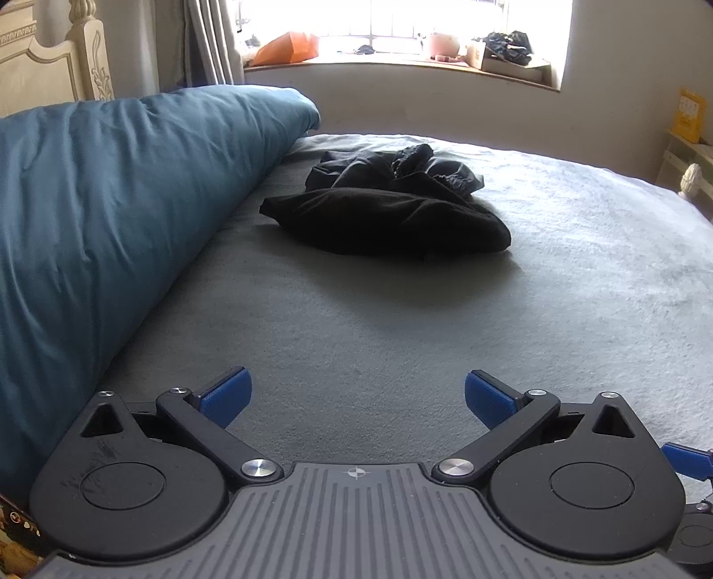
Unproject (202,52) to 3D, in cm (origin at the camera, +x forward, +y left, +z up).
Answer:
(82.6, 53.6, 82.8)

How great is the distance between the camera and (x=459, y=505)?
51 millimetres

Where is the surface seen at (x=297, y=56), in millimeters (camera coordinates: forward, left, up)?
(1119, 256, 988)

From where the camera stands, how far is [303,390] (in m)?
0.27

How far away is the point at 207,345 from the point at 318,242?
0.18m

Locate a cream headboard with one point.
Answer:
(48, 58)

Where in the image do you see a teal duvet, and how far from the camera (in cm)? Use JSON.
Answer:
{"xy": [111, 196], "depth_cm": 25.6}

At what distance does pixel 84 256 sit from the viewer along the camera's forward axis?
21.7 cm

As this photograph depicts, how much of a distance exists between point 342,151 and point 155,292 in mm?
474

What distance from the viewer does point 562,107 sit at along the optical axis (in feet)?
3.62

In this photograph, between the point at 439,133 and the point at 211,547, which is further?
the point at 439,133

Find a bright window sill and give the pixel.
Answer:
(401, 62)

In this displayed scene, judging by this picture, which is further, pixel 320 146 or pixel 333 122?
pixel 333 122

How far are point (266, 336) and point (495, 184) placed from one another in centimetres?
49.1

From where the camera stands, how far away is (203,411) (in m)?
0.10

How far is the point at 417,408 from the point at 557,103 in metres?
1.50

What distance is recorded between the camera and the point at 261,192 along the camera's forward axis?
527 mm

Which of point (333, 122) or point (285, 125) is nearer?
point (285, 125)

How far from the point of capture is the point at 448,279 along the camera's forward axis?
0.37 m

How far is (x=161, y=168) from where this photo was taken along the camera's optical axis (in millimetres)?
307
